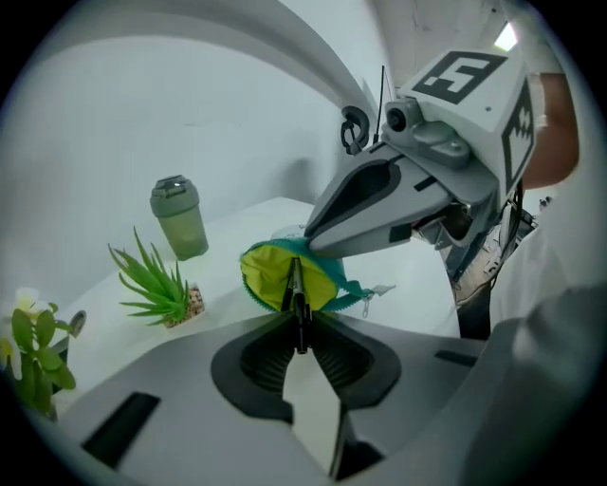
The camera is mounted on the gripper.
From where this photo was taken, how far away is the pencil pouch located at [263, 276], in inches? 5.1
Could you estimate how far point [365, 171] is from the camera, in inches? 4.3
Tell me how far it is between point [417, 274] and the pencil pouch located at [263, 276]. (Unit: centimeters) 28.8
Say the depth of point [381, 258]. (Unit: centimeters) 27.7
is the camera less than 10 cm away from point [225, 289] nope
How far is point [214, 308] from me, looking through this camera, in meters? 0.169
